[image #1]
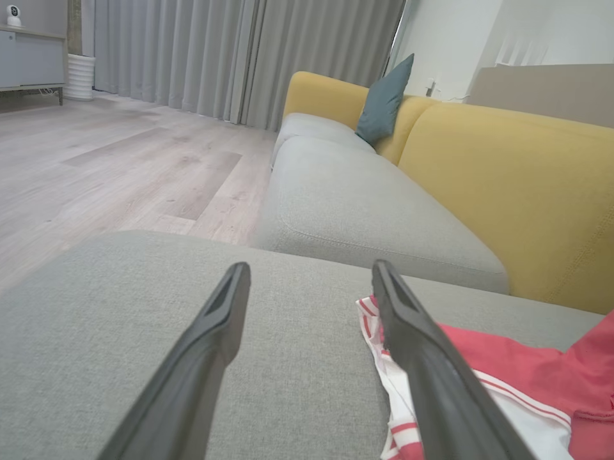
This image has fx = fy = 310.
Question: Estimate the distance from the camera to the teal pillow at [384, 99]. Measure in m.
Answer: 1.82

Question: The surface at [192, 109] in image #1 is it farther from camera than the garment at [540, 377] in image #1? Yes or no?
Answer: yes

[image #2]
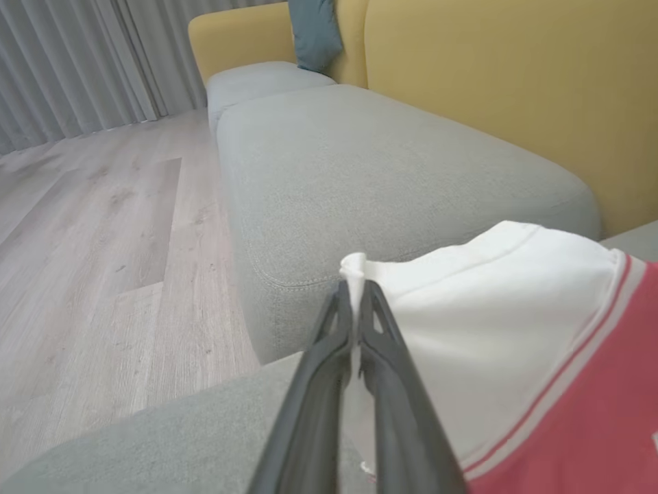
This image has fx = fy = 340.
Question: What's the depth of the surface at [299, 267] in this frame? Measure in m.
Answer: 0.42

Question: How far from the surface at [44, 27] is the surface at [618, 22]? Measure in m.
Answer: 3.58

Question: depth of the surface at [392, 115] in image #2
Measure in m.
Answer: 0.83

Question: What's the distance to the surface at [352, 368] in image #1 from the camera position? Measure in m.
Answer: 0.27

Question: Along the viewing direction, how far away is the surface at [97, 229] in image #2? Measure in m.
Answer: 1.40

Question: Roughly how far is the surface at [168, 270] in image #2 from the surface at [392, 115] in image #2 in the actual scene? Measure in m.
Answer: 0.80

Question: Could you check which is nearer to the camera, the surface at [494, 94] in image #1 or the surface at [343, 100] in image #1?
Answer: surface at [494, 94] in image #1

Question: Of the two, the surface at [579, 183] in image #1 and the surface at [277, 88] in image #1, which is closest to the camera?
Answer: surface at [579, 183] in image #1

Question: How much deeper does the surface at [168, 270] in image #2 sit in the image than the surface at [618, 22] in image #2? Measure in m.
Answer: 0.63

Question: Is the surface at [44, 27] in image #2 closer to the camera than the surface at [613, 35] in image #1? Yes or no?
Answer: no

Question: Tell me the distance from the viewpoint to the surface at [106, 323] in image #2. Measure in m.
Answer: 0.91

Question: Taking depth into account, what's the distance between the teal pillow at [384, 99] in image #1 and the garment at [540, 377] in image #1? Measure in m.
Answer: 1.79

